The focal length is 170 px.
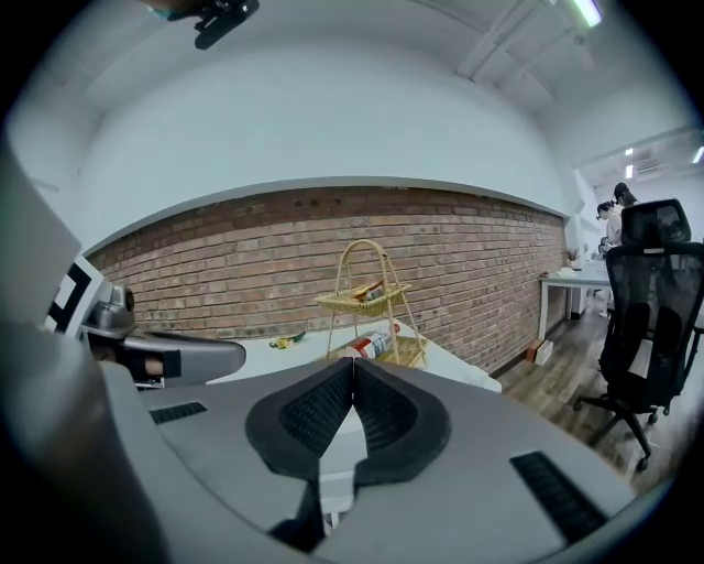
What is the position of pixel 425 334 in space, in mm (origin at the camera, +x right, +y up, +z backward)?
(402, -316, -864)

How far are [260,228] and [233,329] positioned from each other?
20.14 inches

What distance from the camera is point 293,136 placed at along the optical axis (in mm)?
606

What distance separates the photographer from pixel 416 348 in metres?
0.432

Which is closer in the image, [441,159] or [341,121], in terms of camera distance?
[341,121]

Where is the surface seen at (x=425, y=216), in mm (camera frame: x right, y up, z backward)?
(398, 339, -851)

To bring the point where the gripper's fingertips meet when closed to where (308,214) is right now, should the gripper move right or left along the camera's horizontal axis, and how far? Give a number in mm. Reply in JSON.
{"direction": "left", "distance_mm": 205}

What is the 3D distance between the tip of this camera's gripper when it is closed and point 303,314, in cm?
70.0

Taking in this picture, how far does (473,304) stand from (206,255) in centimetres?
154.6

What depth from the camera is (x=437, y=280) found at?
0.871m

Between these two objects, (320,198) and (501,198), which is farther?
(501,198)

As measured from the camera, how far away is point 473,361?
0.947 m

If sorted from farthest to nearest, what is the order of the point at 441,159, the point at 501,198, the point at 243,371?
the point at 501,198 → the point at 441,159 → the point at 243,371

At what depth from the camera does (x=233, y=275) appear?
27.57 inches

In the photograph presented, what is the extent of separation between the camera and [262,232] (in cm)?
72.0

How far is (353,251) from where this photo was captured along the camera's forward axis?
791mm

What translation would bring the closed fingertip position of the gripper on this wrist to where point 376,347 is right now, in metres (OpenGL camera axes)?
(0.067, -0.126, -0.300)

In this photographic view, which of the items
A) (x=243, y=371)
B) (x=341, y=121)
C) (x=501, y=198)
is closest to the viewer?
(x=243, y=371)

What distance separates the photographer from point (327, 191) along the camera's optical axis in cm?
76.3

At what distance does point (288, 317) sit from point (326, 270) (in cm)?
28.6

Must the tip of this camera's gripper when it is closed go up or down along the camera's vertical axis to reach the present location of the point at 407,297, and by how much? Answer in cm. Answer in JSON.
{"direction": "down", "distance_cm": 5.2}

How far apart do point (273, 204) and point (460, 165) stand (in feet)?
3.398

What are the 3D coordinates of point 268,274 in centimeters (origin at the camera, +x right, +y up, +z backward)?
(-39.2, 1.4, -72.9)

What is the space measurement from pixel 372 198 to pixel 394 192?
13.4 cm

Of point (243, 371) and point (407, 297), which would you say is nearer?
point (243, 371)

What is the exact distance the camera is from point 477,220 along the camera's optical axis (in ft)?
3.022

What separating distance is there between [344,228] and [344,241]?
0.213 feet
